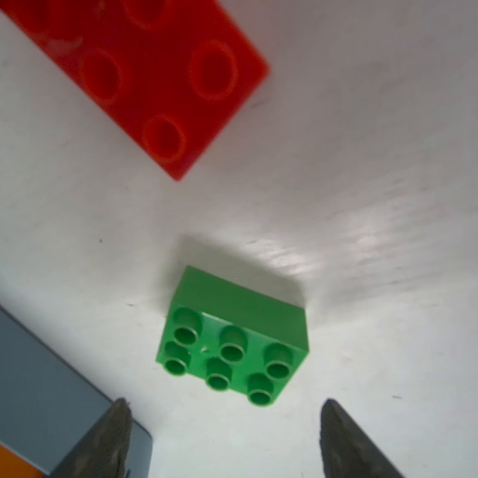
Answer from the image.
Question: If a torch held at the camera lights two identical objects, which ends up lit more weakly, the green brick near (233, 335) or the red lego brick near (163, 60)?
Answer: the green brick

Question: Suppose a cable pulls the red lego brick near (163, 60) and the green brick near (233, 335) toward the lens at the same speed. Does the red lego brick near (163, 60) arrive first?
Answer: yes

